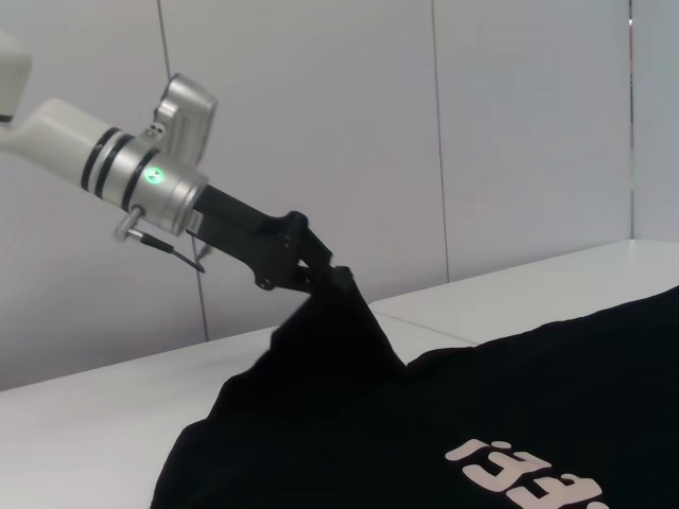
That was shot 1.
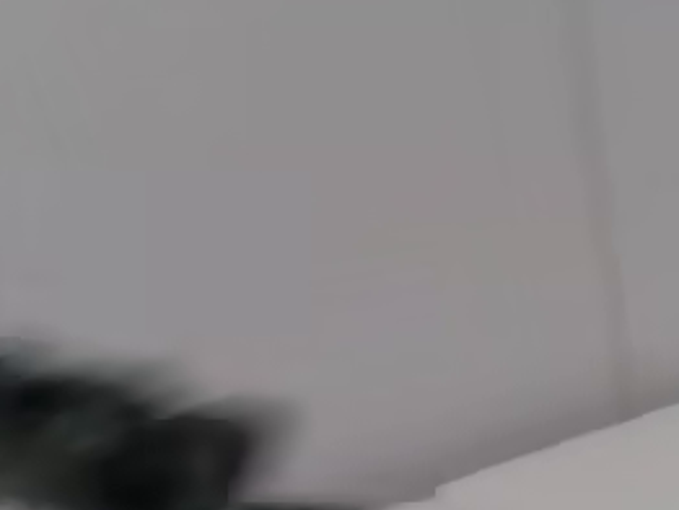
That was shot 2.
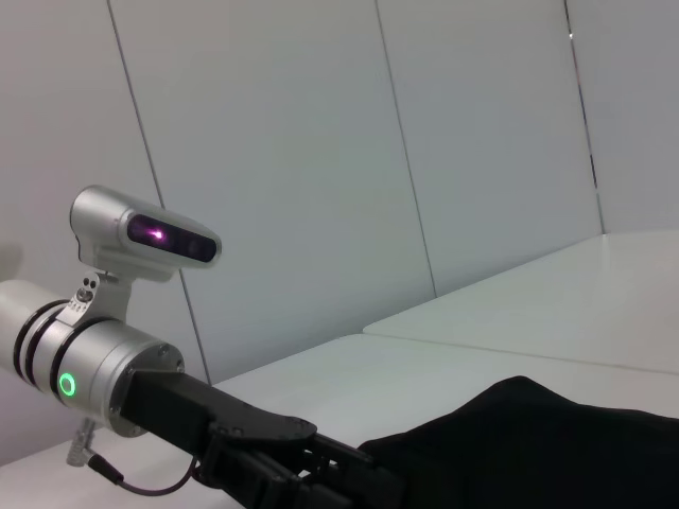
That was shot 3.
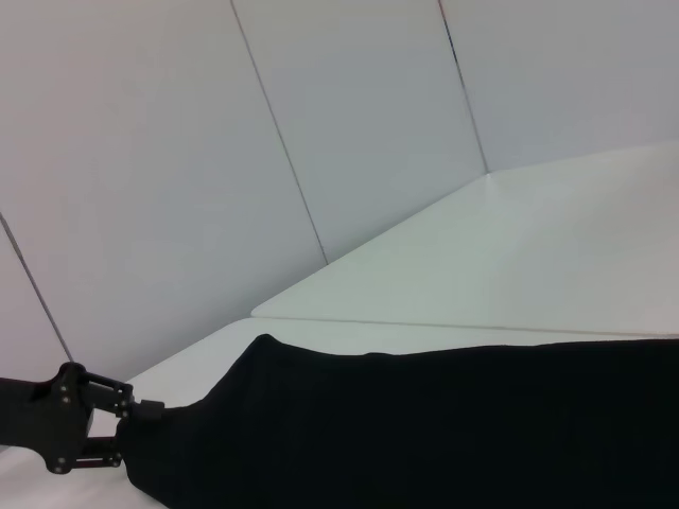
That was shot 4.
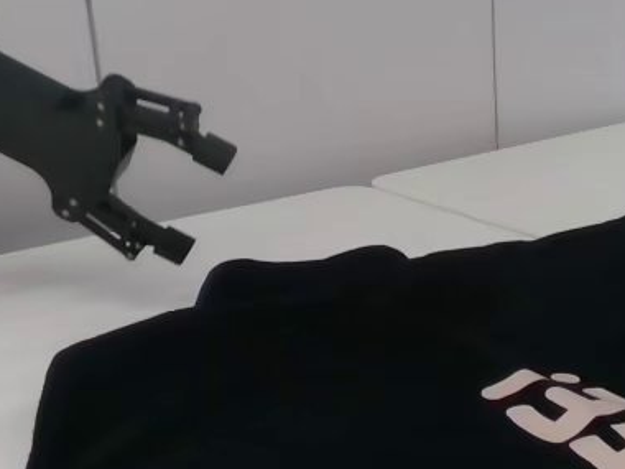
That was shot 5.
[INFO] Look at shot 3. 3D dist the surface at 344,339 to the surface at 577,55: 0.685 meters
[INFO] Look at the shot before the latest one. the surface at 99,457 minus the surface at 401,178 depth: -0.568 meters
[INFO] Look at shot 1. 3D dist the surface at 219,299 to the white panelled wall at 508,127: 0.532 meters
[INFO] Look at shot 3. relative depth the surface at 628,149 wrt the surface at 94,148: 0.327 meters
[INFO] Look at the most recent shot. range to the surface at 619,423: 0.425 meters
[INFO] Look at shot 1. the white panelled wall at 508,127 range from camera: 1.030 meters
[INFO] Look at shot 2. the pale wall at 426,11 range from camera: 0.943 meters
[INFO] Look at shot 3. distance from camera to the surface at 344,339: 0.892 meters
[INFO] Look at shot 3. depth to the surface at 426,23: 1.027 meters
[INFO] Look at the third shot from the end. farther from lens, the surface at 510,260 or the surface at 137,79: The surface at 510,260
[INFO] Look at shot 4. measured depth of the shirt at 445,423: 0.404 meters
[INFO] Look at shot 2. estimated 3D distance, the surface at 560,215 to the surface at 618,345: 0.096 meters
